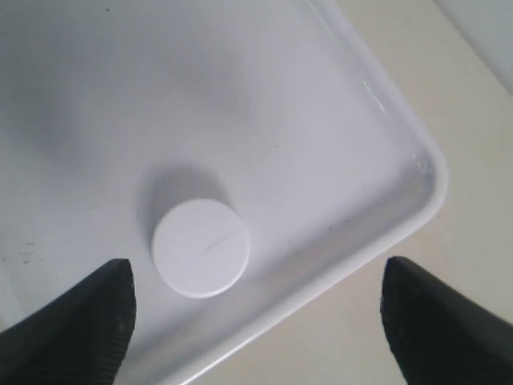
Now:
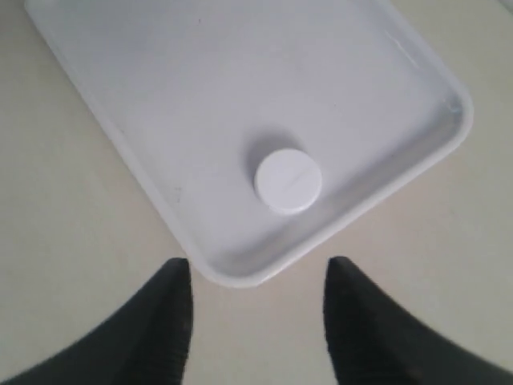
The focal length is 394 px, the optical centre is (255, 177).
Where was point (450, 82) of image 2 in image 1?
[421, 135]
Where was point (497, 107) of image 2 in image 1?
[474, 172]
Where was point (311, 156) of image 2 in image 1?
[239, 213]
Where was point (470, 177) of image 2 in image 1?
[444, 260]
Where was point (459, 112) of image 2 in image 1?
[431, 174]
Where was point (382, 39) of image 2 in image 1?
[342, 72]
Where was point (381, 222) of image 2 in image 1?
[329, 317]
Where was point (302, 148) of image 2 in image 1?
[226, 199]
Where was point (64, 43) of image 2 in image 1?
out of view
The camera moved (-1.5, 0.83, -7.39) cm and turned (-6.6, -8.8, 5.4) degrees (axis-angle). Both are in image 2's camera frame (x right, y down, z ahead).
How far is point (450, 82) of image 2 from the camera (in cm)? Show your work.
In image 1: (421, 135)
Lens distortion: small
Without the rotation = (421, 135) rotated by (6.6, 8.8, -5.4) degrees = (495, 62)
Shift in x = 495 − 450 = 45 px
Pixels from centre = 495 − 255 = 240 px
Depth = (focal length × move right − pixels from centre × move ahead) ÷ shift = (394 × (-1.5) − 240 × (-7.39)) ÷ 45 = (-591 − (-1773.6)) ÷ 45 = 1182.6 ÷ 45 = 26.3 cm
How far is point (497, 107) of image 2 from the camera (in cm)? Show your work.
In image 1: (474, 172)
Lens distortion: small
Without the rotation = (474, 172) rotated by (6.6, 8.8, -5.4) degrees = (561, 97)
Shift in x = 561 − 497 = 64 px
Pixels from centre = 561 − 255 = 306 px
Depth = (focal length × move right − pixels from centre × move ahead) ÷ shift = (394 × (-1.5) − 306 × (-7.39)) ÷ 64 = (-591 − (-2261.34)) ÷ 64 = 1670.34 ÷ 64 = 26.1 cm
